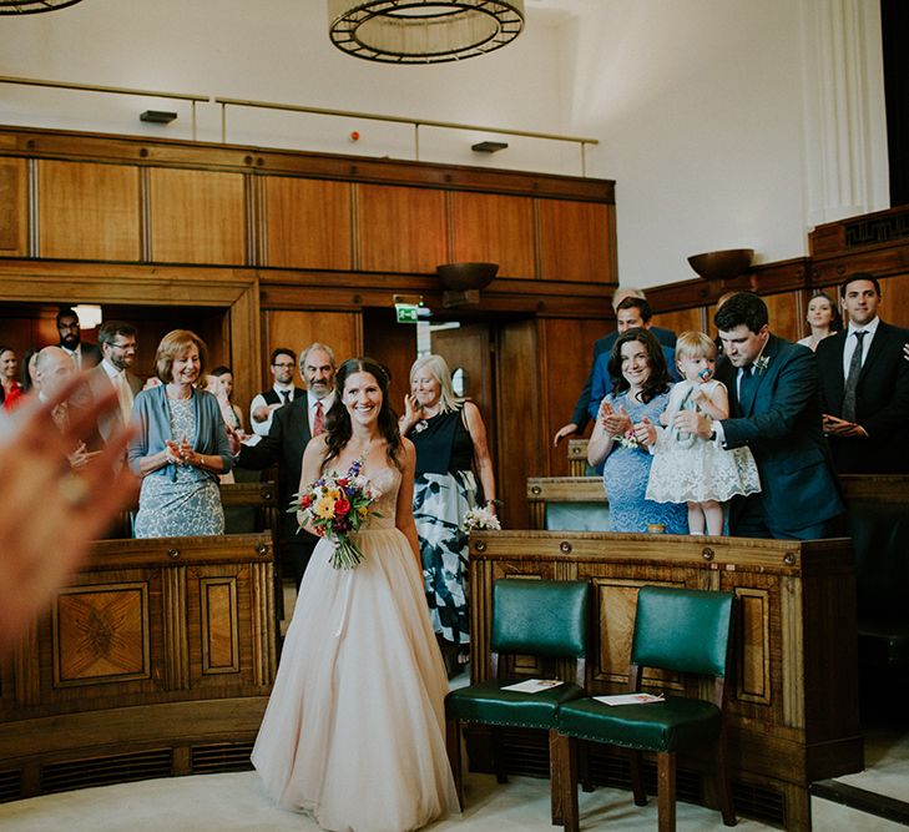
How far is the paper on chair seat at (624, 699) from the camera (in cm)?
436.3
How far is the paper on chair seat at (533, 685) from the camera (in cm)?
465.2
